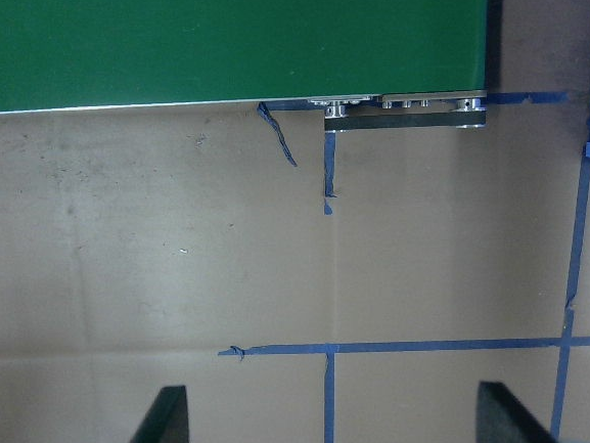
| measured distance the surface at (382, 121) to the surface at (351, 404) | 29.4 cm |
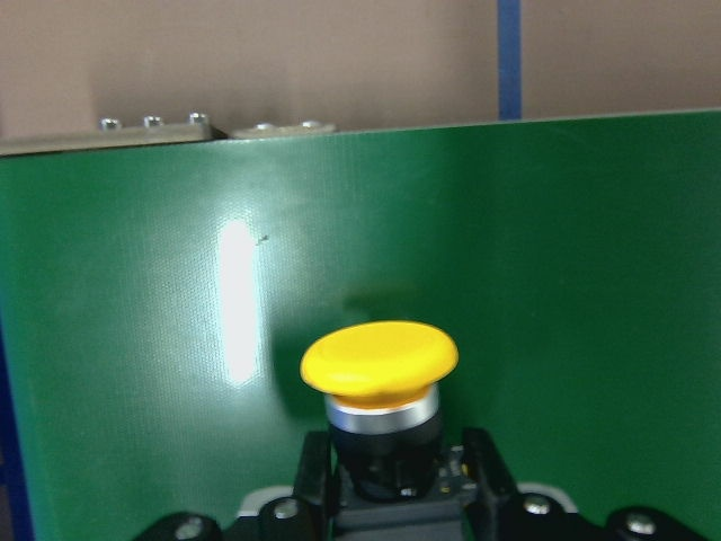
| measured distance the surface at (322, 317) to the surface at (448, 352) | 4.9 cm |
